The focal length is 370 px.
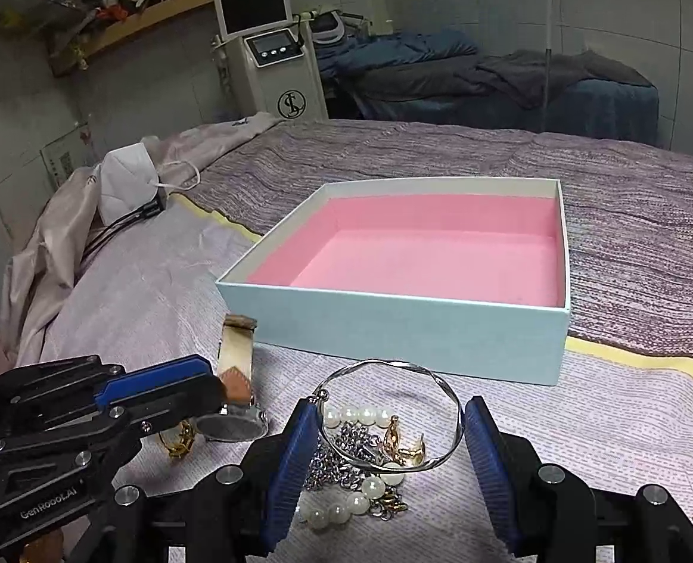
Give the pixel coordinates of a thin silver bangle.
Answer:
(394,416)

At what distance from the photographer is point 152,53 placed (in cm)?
148.1

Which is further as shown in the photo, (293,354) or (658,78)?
(658,78)

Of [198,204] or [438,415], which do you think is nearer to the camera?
[438,415]

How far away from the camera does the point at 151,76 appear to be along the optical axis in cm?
155.3

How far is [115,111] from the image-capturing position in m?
1.546

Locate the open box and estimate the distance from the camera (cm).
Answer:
(412, 327), 16.7 cm

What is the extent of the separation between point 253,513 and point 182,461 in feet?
0.460

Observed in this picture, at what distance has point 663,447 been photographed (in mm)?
99

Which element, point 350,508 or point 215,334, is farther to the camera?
point 215,334

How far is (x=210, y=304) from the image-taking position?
0.917 feet

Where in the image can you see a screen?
(254, 8)

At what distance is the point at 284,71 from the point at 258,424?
63.65 inches

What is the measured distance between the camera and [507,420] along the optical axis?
141mm

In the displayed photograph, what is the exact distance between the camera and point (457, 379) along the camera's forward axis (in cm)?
17.2

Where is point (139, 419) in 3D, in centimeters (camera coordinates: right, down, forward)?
(-8.2, 5.1, 11.8)

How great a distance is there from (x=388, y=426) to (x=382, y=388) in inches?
1.20

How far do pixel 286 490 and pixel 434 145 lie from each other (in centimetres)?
48.2

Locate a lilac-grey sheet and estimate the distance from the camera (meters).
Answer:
(662, 446), 0.100 meters

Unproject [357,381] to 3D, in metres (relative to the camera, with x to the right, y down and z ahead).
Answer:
(0.005, 0.053, 0.191)

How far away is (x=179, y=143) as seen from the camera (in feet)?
2.802
